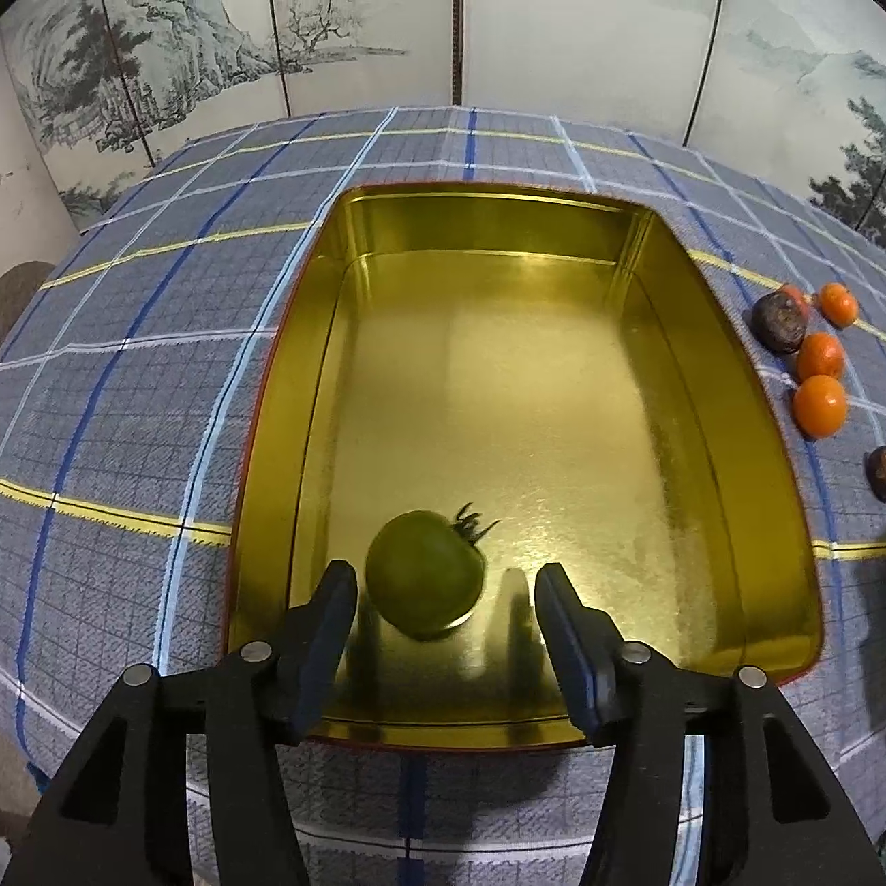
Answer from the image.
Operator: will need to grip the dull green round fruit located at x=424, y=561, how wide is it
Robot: 0.03 m
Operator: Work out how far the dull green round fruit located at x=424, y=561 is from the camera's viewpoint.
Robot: 0.11 m
